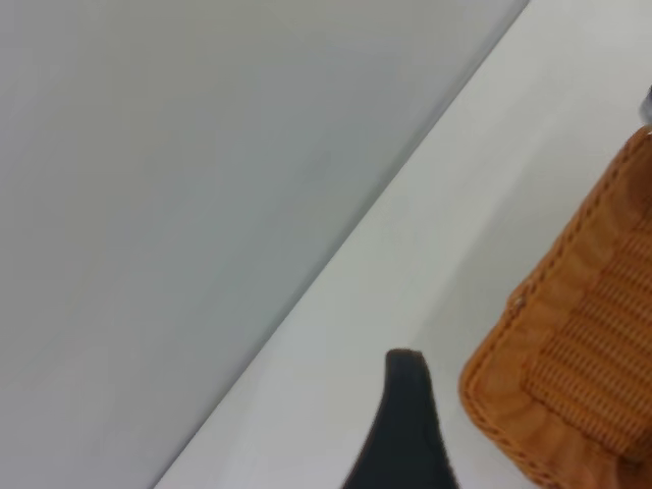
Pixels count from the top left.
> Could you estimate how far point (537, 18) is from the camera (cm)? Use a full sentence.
From the lens, point (537, 18) is about 73.7 centimeters away.
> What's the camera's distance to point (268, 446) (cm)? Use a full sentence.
Point (268, 446) appears at a camera distance of 74.0 centimeters.
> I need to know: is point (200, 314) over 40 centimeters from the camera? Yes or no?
yes
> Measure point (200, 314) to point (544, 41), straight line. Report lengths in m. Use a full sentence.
The distance separating point (200, 314) and point (544, 41) is roughly 0.500 meters.
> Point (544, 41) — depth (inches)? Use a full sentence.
The depth of point (544, 41) is 28.5 inches.
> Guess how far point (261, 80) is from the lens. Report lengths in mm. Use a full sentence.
In camera coordinates, point (261, 80) has a depth of 560 millimeters.
